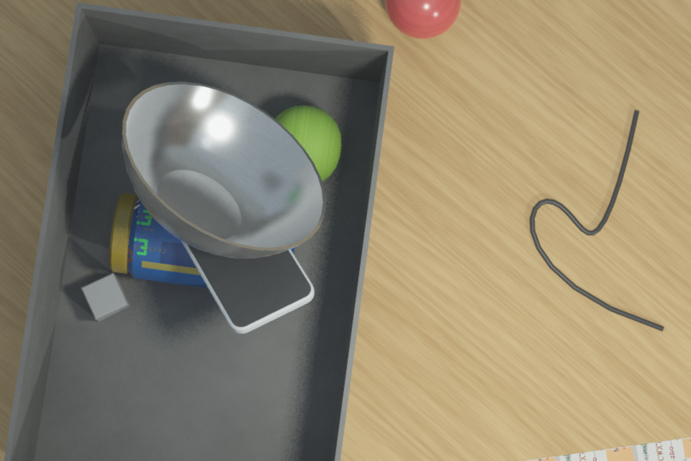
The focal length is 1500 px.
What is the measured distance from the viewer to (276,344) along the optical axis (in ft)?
4.290

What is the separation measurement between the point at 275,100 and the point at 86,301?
242 millimetres

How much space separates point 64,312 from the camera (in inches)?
51.34

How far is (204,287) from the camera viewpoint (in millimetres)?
1271

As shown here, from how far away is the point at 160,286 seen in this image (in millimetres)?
1310

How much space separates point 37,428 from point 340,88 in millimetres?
395

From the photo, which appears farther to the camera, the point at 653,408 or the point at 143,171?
the point at 653,408

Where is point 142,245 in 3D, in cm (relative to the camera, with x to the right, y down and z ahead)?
(-16.7, 1.2, 124.2)

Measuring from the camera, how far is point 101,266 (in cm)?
131.0

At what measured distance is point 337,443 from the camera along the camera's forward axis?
3.882 feet

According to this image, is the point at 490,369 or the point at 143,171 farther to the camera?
the point at 490,369

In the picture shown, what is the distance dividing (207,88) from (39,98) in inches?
7.34

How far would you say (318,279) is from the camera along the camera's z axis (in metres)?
1.316

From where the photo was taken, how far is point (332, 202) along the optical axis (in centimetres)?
132.5

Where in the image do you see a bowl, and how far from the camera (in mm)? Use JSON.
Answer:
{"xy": [220, 171], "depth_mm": 1245}

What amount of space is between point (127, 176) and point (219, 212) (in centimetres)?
14.4

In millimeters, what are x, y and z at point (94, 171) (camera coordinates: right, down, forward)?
(-220, -52, 1320)

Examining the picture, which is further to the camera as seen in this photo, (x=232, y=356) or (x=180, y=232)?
(x=232, y=356)
